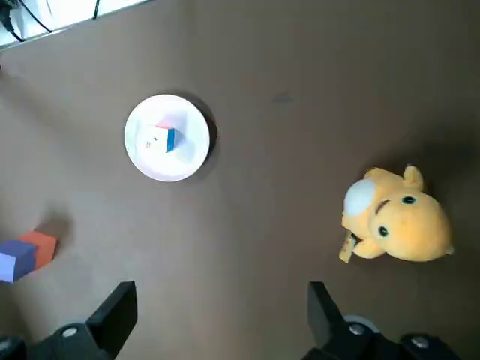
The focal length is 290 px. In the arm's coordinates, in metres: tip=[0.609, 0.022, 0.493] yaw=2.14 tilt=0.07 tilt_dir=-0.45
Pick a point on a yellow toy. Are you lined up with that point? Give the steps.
Yellow toy: at (397, 217)
Where the gripper would land: (250, 172)
Offset right in the picture ≈ 0.224 m
Offset up in the picture ≈ -0.043 m
Picture right, in the arm's axes = (cos(yaw), sin(yaw)) = (cos(2.14), sin(2.14)) = (-0.539, 0.842)
Picture up, in the arm's axes = (-sin(yaw), cos(yaw)) = (-0.842, -0.539)
Move = offset right × picture right + offset up × picture up = 0.224 × (-0.539, 0.842) + (-0.043) × (-0.842, -0.539) = (-0.085, 0.212) m
Goal = tip + move = (0.609, 0.022) + (-0.085, 0.212) = (0.524, 0.234) m
Distance to move = √((-0.085)² + 0.212²) = 0.228 m
Lined up (within 0.02 m)? 0.228 ≥ 0.02, so no
